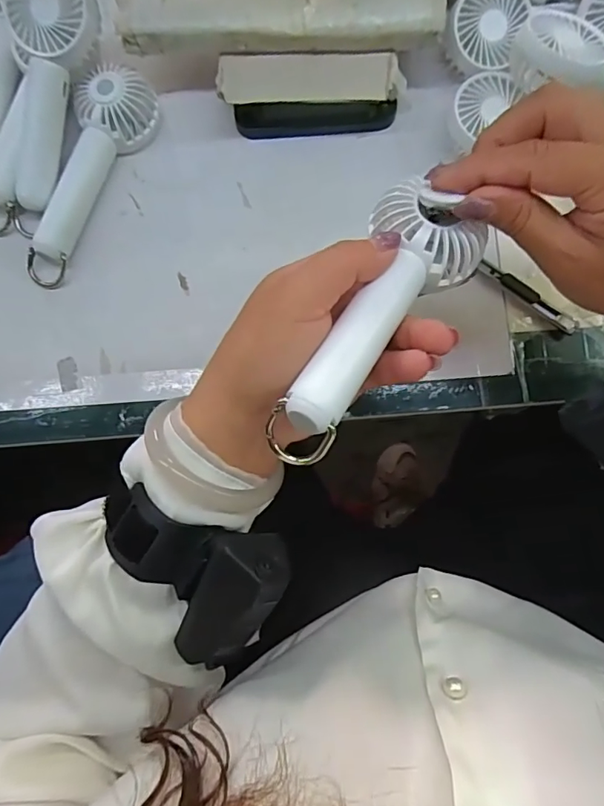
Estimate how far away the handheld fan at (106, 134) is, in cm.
35.2
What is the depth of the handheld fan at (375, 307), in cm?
22.2
